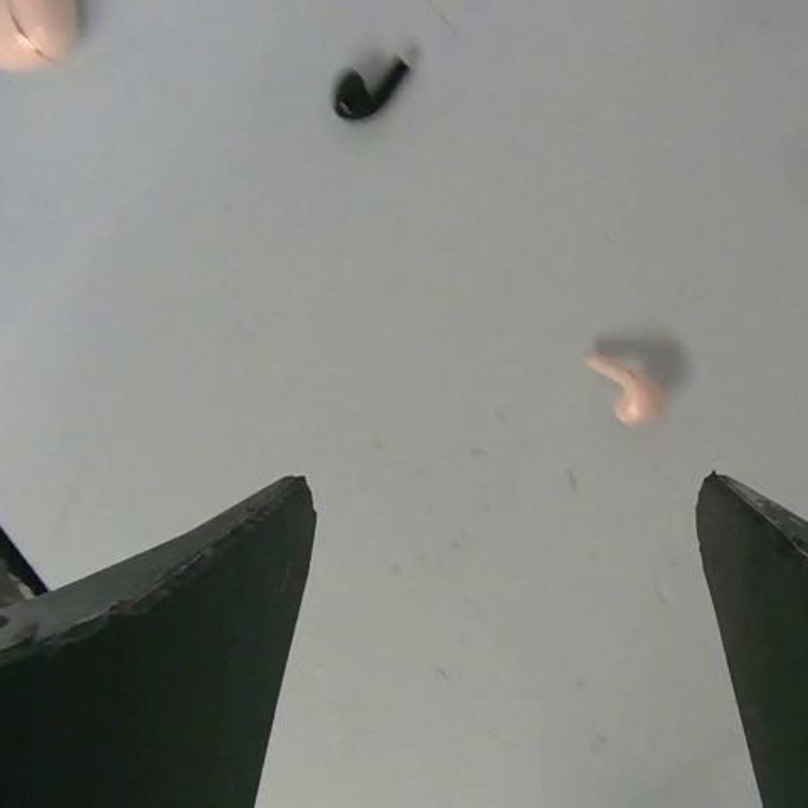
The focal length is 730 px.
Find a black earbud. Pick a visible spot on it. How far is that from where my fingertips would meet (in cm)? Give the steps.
Where the fingertips would meet: at (505, 490), depth: about 14.9 cm
Black earbud: at (361, 101), depth: about 26.4 cm
Ahead = object depth - fingertip depth = 26.4 - 14.9 = 11.5 cm
Right of the fingertips: about -5.3 cm
Down from the fingertips: about -12.9 cm
Distance = sqrt(ahead^2 + right^2 + down^2) = sqrt(11.5^2 + (-5.3)^2 + (-12.9)^2) = 18.1 cm
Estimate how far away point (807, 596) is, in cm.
9.5
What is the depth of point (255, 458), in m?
0.31
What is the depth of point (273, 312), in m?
0.29
